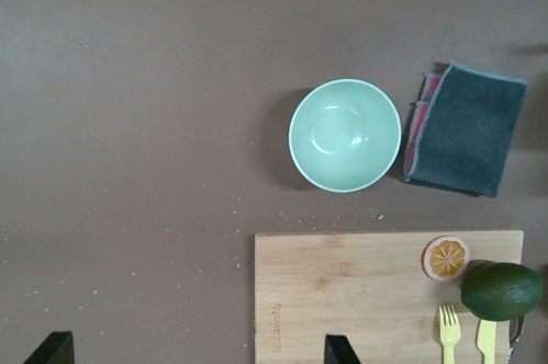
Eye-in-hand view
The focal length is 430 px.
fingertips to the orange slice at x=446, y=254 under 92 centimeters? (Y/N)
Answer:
Y
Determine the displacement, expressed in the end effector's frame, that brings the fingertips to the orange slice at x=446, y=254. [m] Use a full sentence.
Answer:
The hand-frame displacement from the fingertips to the orange slice at x=446, y=254 is 0.275 meters to the right, 0.059 meters down and 0.341 meters forward.
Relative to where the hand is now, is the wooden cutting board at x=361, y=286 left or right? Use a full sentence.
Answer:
With respect to the fingers, the wooden cutting board at x=361, y=286 is located on the right.
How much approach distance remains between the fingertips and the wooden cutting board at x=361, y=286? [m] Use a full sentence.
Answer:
The wooden cutting board at x=361, y=286 lies ahead of the gripper tips, along the gripper axis, by 0.347 meters.
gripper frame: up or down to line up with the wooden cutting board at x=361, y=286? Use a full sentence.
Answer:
In the gripper frame, pointing straight at the wooden cutting board at x=361, y=286 requires the gripper to move down.
